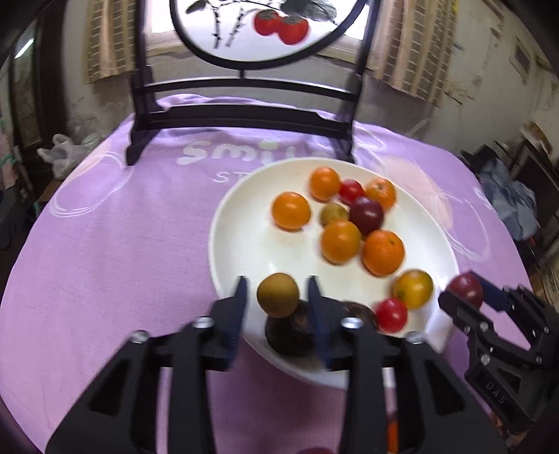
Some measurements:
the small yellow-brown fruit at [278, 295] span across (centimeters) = 2
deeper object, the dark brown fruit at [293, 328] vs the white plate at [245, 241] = white plate
